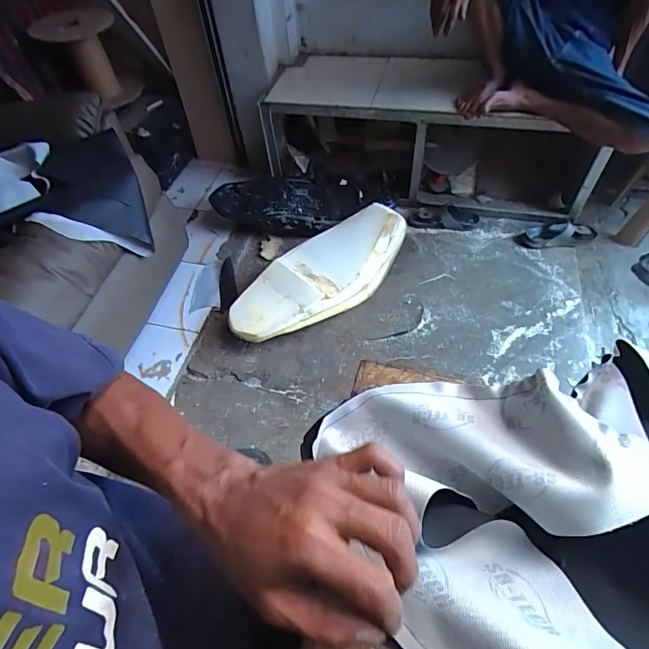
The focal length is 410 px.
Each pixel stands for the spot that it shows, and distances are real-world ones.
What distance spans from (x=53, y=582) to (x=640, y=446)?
0.450 metres

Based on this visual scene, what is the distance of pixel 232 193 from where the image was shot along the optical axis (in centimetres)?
156.4

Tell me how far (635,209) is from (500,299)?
0.941 m

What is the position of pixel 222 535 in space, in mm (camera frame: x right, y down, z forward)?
(-64, 131, 256)

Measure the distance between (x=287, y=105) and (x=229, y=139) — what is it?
0.390 meters

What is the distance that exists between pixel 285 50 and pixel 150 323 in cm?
109.1

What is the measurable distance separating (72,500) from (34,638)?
0.230 ft

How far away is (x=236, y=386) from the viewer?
1.236 metres

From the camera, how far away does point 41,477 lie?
0.227 meters

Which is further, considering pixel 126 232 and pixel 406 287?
pixel 406 287

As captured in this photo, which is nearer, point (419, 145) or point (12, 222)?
point (12, 222)

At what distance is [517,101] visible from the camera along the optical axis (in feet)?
4.201

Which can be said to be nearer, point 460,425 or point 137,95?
point 460,425

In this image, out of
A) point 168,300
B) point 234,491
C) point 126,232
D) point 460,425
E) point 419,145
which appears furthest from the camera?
point 419,145

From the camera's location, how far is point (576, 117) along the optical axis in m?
1.254

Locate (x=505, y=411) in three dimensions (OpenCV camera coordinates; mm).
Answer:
(167, 80, 381)

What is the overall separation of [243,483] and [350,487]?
0.076m

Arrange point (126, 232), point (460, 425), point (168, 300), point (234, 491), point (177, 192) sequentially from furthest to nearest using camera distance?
1. point (177, 192)
2. point (168, 300)
3. point (126, 232)
4. point (460, 425)
5. point (234, 491)

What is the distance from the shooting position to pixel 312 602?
0.231 m

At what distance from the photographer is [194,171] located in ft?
5.760

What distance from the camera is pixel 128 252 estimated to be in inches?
44.26

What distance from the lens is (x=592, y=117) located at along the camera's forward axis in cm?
123.2

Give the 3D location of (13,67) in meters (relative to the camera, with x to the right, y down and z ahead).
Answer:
(-1.010, -0.836, 1.339)
